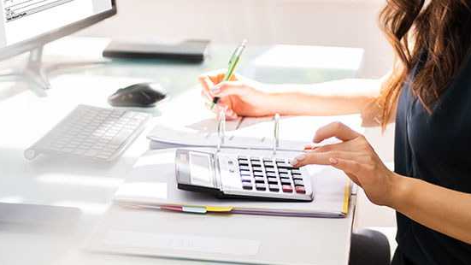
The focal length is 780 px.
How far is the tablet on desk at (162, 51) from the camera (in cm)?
174.9
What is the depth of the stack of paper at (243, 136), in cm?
120.4
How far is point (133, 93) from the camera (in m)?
1.410
